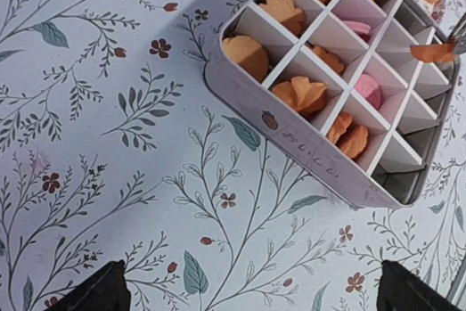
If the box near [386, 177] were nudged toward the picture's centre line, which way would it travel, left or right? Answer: left
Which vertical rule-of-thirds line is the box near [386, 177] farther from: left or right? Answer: left
